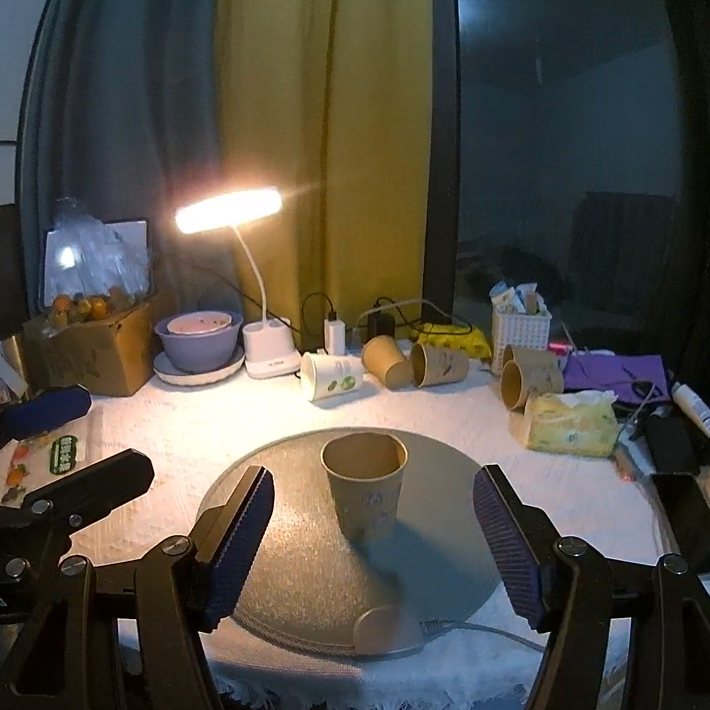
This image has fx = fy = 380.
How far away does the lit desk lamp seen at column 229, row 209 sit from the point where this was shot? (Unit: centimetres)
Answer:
47 cm
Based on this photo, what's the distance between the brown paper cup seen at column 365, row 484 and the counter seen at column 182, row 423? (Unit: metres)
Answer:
0.35 m
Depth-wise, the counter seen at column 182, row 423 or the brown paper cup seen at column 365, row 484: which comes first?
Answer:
the brown paper cup
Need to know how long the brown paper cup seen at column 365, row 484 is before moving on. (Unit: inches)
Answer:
4 in
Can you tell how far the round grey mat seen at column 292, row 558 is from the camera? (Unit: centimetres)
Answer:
30 cm
